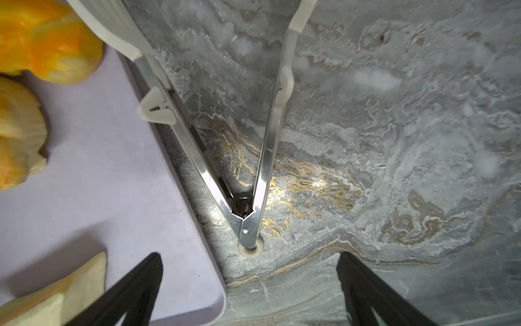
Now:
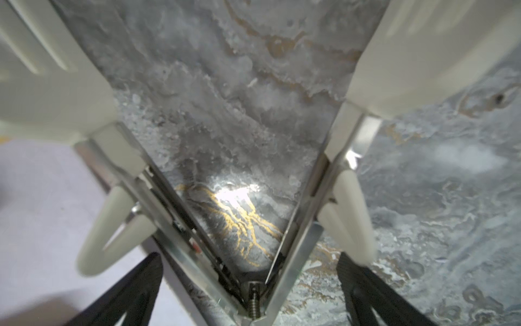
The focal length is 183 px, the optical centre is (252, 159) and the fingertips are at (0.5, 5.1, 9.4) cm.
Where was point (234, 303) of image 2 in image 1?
[230, 204]
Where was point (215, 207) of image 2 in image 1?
[213, 133]
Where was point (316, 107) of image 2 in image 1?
[274, 51]
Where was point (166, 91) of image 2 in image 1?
[182, 47]
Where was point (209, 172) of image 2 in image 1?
[209, 103]
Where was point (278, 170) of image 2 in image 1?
[255, 98]
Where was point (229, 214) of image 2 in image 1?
[224, 138]
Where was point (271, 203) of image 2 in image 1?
[253, 126]
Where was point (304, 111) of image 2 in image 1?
[267, 54]
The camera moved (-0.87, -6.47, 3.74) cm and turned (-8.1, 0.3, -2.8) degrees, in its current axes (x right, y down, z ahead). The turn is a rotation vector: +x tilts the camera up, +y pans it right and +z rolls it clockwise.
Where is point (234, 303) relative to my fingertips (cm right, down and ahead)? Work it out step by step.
Same point in image 1: (230, 204)
Lens distortion: small
Corrected for the turn = (230, 204) rotated by (8.1, -0.3, 2.8) degrees = (228, 176)
Shift in y = 176 - 303 = -127 px
Pixels from centre = 176 - 159 = 17 px
Depth = (focal length · move down - pixels from centre · move ahead) / shift = (183 · (-6.47) - 17 · 3.74) / (-127) = (-1184.01 - 63.58) / (-127) = -1247.59 / (-127) = 9.8 cm
Right of the camera ≈ -0.9 cm
Down from the camera ≈ 7.2 cm
From the fingertips = (right, down, depth) - fingertips = (-0.9, 7.2, 9.8) - (0.5, 5.1, 9.4) = (-1.4, 2.1, 0.4) cm
Between the fingers? no
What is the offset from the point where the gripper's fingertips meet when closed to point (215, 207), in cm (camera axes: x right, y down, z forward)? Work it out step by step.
Same point in image 1: (213, 133)
Lens distortion: small
Corrected for the turn = (213, 133) rotated by (8.1, -0.3, 2.8) degrees = (213, 104)
Shift in y = 104 - 207 = -103 px
Pixels from centre = 104 - 159 = -55 px
Depth = (focal length · move down - pixels from centre · move ahead) / shift = (183 · (-6.47) - (-55) · 3.74) / (-103) = (-1184.01 - (-205.7)) / (-103) = -978.31 / (-103) = 9.5 cm
Right of the camera ≈ -1.9 cm
Down from the camera ≈ 2.3 cm
From the fingertips = (right, down, depth) - fingertips = (-1.9, 2.3, 9.5) - (0.5, 5.1, 9.4) = (-2.4, -2.8, 0.1) cm
Between the fingers? no
